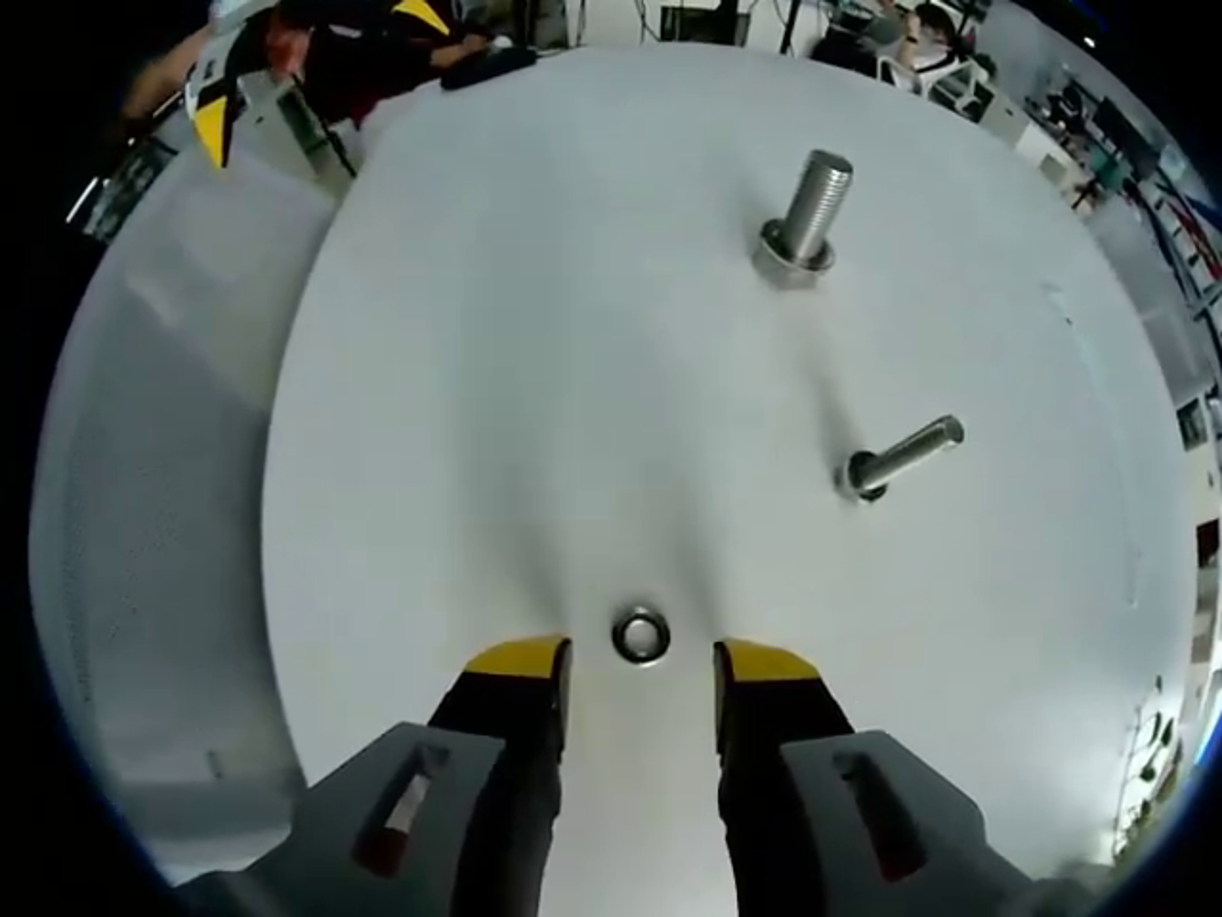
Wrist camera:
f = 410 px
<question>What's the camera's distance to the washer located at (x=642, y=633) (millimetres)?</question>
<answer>It's 127 millimetres away.</answer>
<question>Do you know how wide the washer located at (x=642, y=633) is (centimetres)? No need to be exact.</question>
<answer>Maybe 2 centimetres.</answer>
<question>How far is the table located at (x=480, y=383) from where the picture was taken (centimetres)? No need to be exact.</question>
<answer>Depth: 15 centimetres.</answer>
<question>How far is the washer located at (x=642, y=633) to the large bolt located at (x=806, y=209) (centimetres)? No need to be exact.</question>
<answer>They're about 17 centimetres apart.</answer>
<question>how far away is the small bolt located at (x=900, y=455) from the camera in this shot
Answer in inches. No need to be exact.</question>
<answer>Around 4 inches.</answer>
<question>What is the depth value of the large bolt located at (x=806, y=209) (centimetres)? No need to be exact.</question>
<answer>Somewhere near 12 centimetres.</answer>
